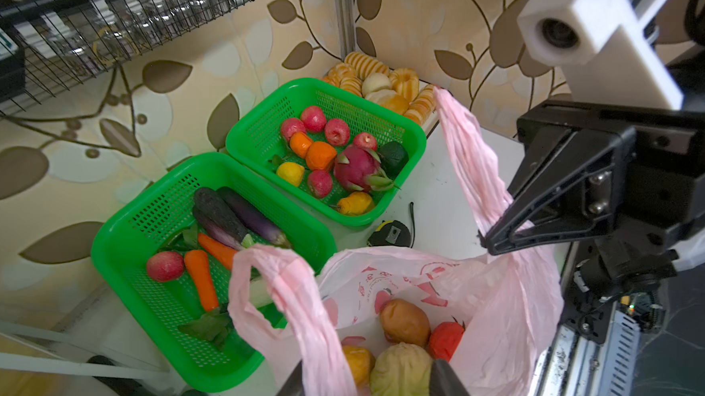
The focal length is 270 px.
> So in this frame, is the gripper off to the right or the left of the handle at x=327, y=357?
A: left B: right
B: right
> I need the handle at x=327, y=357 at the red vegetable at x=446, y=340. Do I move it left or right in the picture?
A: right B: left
A: right
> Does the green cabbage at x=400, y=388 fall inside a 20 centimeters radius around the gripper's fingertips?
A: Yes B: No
B: No
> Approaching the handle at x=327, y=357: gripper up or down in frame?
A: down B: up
B: up
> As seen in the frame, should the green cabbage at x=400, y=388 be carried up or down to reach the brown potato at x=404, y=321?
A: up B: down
A: up
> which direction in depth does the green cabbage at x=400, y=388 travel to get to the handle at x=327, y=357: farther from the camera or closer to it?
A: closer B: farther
A: closer
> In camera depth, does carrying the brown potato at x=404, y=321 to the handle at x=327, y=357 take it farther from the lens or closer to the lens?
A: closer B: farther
A: closer
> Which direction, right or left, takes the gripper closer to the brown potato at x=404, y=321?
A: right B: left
A: right
